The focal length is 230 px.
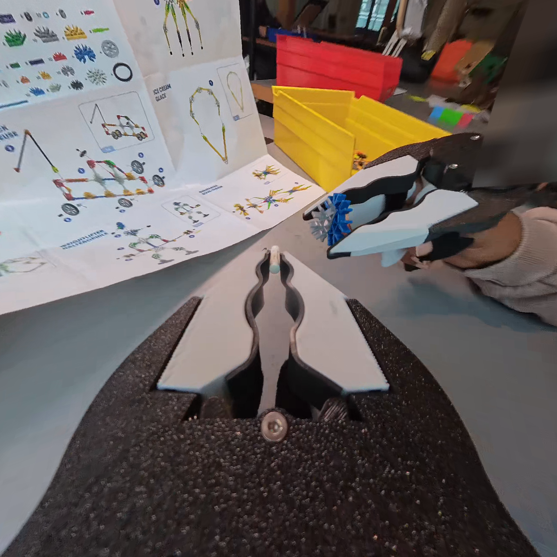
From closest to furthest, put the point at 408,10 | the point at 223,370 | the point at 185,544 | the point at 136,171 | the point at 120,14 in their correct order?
the point at 185,544 → the point at 223,370 → the point at 120,14 → the point at 136,171 → the point at 408,10

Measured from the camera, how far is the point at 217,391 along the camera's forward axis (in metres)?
0.06

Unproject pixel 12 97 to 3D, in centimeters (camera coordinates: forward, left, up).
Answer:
(20.6, 23.5, 16.0)

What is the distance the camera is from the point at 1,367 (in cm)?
16.8

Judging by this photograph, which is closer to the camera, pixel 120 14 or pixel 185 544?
pixel 185 544

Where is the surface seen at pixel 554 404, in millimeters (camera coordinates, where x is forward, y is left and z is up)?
(207, -245, -112)

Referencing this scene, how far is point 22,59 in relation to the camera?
7.88 inches

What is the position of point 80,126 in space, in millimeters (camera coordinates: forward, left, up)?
(253, 214, 165)

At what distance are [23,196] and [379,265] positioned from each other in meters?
0.41

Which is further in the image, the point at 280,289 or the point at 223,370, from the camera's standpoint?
the point at 280,289

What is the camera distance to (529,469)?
6.74 inches

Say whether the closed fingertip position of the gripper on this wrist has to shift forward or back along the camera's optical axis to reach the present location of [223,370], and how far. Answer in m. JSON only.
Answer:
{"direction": "back", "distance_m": 0.085}

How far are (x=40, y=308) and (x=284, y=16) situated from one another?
470.7 cm

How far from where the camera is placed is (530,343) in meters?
0.25

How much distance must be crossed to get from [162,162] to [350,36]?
5.06 metres

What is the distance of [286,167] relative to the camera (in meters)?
0.46

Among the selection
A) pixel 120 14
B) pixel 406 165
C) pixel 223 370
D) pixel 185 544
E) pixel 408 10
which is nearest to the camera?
pixel 185 544

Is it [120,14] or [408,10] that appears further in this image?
[408,10]

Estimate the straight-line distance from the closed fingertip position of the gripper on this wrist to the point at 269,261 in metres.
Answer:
0.02

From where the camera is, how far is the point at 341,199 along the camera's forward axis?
165mm

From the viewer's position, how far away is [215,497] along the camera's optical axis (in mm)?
42

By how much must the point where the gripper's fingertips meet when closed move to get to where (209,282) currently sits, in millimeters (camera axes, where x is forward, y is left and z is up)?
(94, 72, -19)

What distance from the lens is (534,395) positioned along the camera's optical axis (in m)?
0.21

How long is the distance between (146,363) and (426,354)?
0.795 ft

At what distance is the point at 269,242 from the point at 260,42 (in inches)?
128.52

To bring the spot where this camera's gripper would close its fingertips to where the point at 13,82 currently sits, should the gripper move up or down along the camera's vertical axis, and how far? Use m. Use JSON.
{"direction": "up", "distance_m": 0.155}

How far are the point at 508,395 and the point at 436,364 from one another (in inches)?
2.46
